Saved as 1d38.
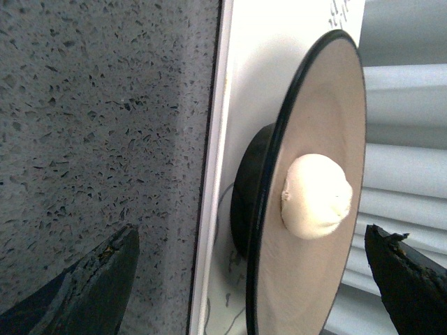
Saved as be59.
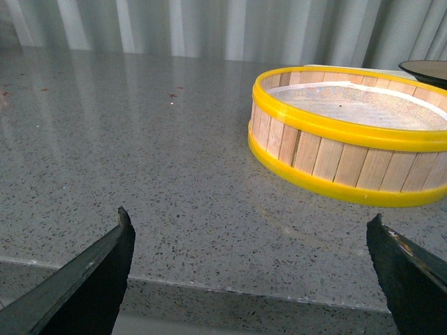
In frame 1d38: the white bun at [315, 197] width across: 0.043 m
